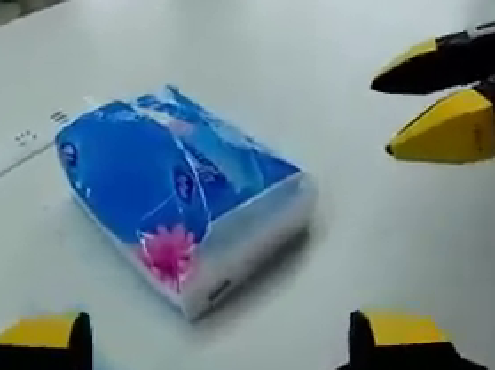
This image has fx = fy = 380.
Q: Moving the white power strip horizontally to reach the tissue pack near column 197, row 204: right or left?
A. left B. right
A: B
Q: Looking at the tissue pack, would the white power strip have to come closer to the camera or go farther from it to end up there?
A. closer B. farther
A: A
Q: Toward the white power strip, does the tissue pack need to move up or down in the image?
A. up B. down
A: A
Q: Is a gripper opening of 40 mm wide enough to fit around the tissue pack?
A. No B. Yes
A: A
